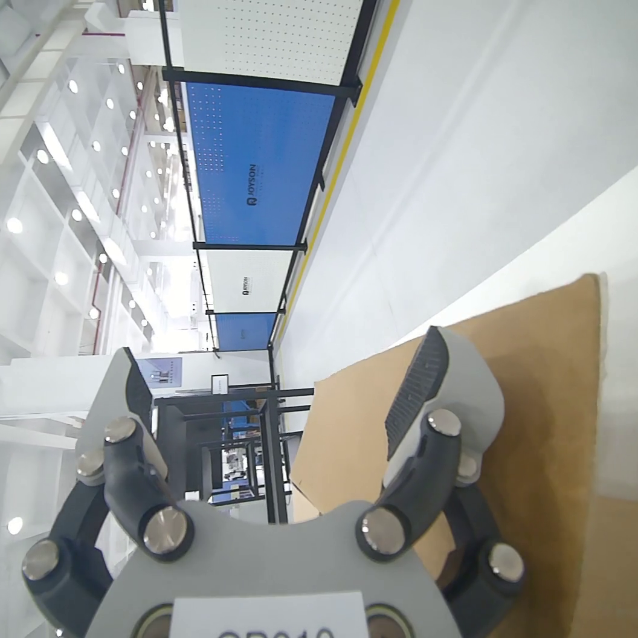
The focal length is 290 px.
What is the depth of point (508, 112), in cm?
81.7
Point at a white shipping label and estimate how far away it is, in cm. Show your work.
Location: (312, 614)
Endpoints: (172, 614), (365, 614)
Size in the image = 365 - 172 = 193 px
Actual size ≈ 3.4 cm
Depth = focal length · actual size / size in the image = 290 · 3.4 / 193 = 5.1 cm
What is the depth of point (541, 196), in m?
0.751
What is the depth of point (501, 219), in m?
0.887
